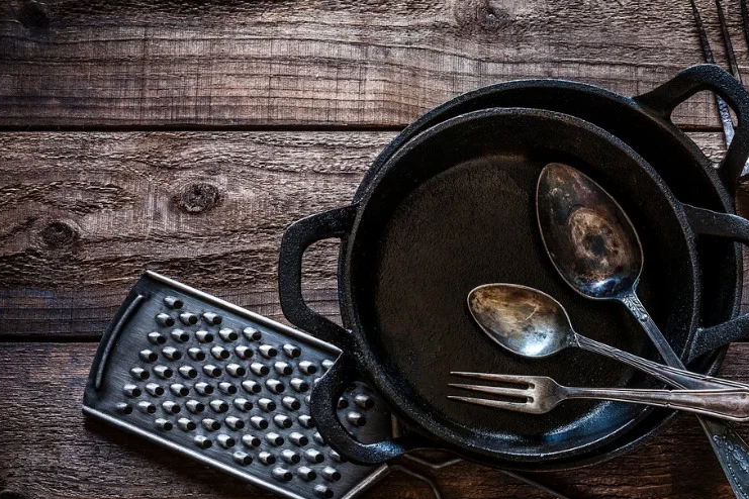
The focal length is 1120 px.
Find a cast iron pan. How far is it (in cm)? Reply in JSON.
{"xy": [483, 241], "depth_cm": 55.9}
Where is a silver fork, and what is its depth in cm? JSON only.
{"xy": [675, 400], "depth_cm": 49.8}
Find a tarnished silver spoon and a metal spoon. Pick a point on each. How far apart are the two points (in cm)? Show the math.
Tarnished silver spoon: at (555, 334), depth ≈ 54.3 cm
Metal spoon: at (593, 244), depth ≈ 55.2 cm
Gap across the image ≈ 4.8 cm
Depth gap = 55.2 − 54.3 = 0.9 cm
Distance = √(gap across the image² + depth gap²) = √(4.8² + 0.9²) = 4.9 cm
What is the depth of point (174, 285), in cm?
57.5
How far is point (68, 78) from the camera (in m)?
0.601
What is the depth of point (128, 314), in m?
0.572
